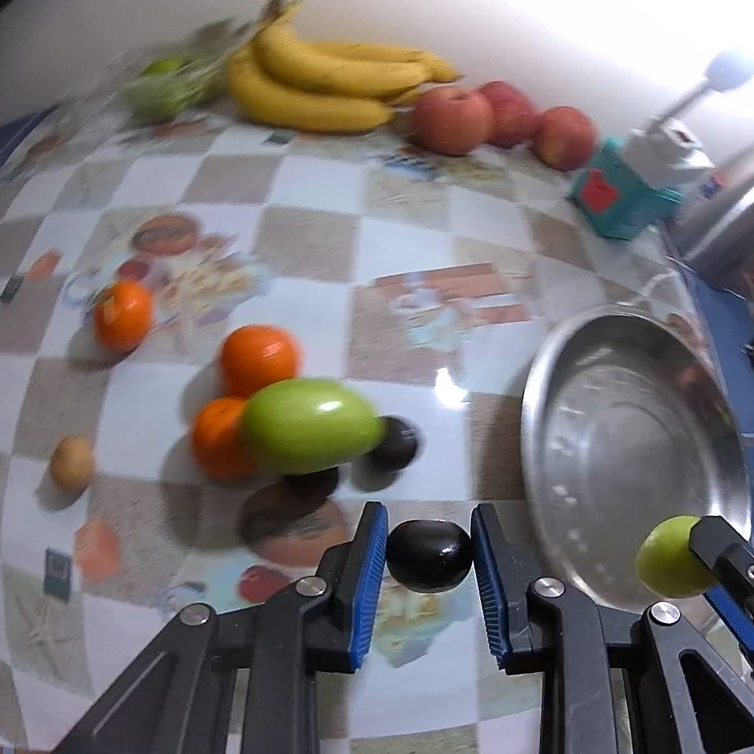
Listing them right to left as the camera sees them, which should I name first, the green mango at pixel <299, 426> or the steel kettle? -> The steel kettle.
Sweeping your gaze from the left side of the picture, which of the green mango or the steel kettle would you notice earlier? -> The green mango.
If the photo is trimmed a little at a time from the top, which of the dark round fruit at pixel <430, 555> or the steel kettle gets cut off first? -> The steel kettle.
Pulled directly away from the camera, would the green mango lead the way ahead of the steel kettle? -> No.
